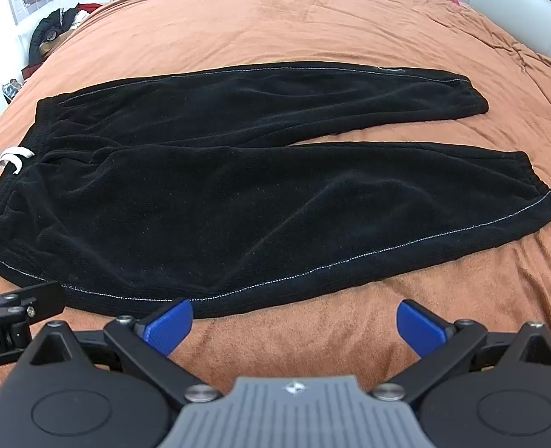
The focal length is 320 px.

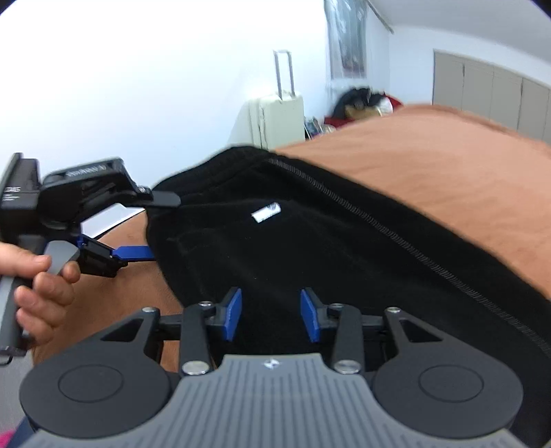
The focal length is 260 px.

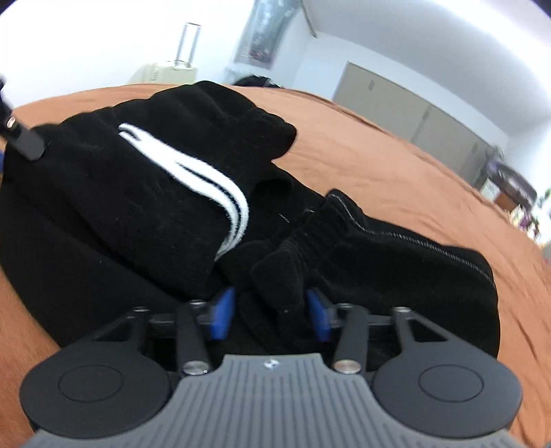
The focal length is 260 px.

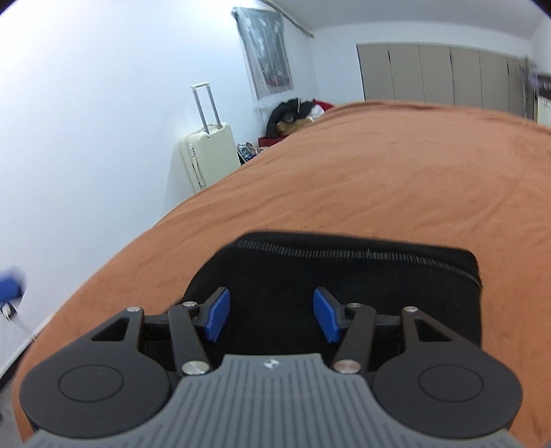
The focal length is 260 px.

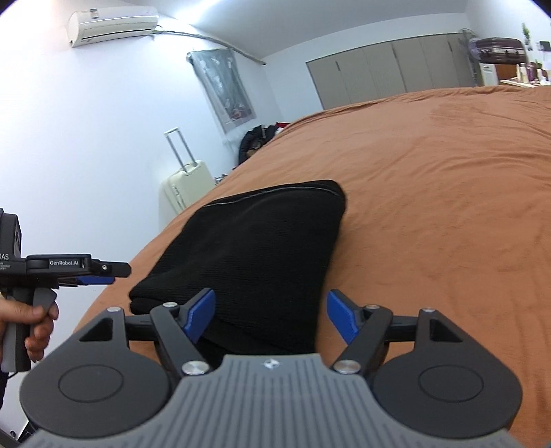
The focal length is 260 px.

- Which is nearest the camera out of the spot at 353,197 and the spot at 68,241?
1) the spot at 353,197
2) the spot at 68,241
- 1)
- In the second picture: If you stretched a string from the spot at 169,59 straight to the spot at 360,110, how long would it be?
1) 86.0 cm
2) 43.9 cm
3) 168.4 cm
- 3)
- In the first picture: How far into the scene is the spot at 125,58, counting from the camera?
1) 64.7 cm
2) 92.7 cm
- 1)
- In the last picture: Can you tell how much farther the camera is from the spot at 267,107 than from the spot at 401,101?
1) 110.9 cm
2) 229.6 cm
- 2)
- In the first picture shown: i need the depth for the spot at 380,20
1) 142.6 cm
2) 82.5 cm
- 2)
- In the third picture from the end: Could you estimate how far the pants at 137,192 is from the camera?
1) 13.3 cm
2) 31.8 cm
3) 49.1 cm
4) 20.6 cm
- 1)
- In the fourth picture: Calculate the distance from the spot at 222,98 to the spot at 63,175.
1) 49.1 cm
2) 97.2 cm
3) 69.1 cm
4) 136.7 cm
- 4)
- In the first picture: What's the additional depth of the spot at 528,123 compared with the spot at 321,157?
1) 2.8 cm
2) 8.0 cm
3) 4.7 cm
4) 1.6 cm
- 2)
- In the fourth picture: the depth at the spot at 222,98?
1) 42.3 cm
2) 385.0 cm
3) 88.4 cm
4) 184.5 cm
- 4)
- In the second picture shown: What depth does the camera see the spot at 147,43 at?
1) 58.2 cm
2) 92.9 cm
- 2)
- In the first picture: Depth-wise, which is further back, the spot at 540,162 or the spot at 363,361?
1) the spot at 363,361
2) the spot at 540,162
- 2)
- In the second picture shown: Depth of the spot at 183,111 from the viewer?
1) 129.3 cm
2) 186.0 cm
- 1)
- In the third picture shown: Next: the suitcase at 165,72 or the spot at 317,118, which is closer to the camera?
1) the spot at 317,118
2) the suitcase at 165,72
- 1)
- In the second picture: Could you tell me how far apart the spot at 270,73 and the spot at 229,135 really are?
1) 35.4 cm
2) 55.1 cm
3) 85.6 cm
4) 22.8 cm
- 2)
